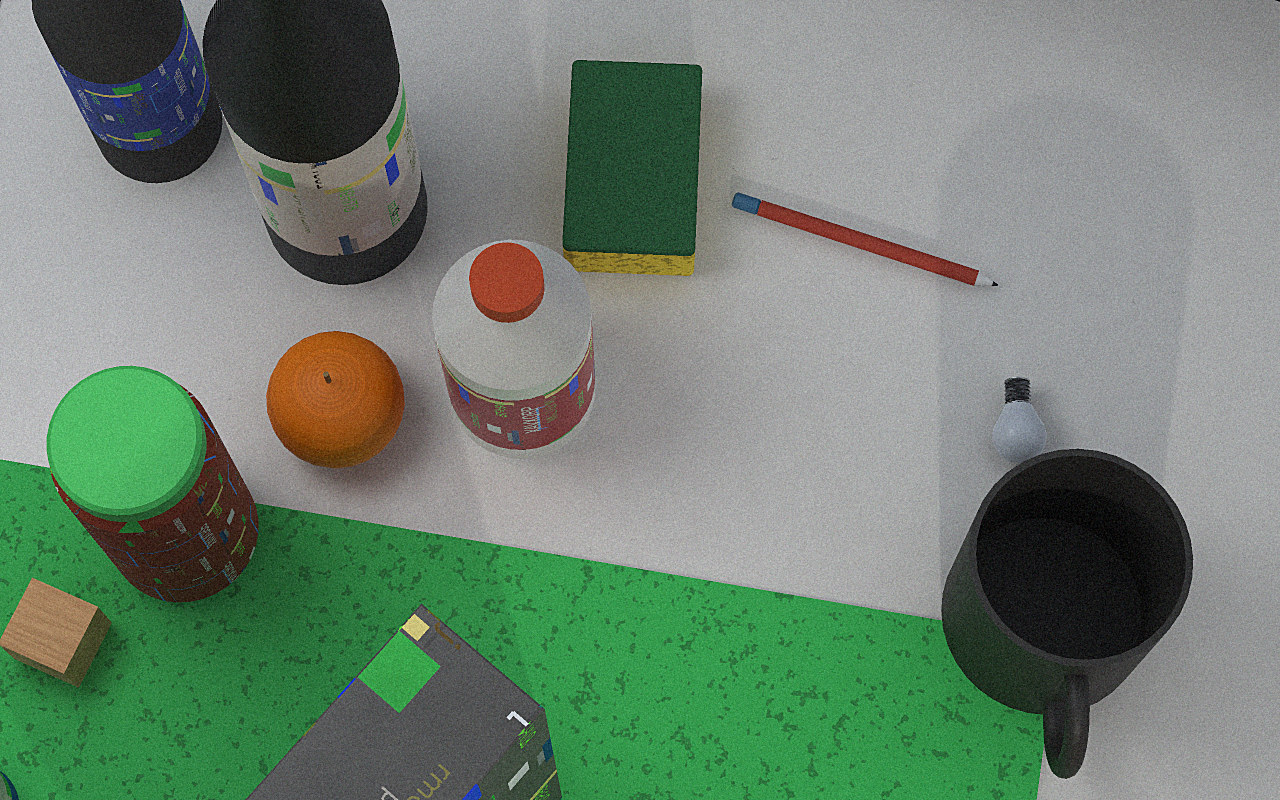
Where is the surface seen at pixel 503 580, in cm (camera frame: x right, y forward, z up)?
(-6.1, 121.2, -8.1)

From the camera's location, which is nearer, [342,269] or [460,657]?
[460,657]

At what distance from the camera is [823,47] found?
1.288 meters

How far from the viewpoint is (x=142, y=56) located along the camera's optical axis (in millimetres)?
1144

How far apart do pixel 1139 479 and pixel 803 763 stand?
19.7cm

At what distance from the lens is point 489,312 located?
43.06 inches

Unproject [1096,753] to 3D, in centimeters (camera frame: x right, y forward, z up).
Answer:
(20.0, 119.0, -15.5)

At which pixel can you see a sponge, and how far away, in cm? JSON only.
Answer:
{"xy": [632, 167], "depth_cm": 123.4}

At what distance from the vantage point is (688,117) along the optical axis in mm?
1241

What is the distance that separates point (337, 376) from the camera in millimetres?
1182

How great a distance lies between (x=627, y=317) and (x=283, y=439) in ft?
0.557

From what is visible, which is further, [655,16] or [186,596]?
[655,16]

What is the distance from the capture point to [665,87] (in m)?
1.245

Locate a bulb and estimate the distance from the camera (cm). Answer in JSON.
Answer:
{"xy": [1018, 424], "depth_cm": 120.8}

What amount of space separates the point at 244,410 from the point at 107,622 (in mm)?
115

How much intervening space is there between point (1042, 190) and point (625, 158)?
197mm

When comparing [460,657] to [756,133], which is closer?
[460,657]

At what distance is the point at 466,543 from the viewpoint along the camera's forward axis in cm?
121.7

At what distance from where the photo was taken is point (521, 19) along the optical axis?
4.240ft
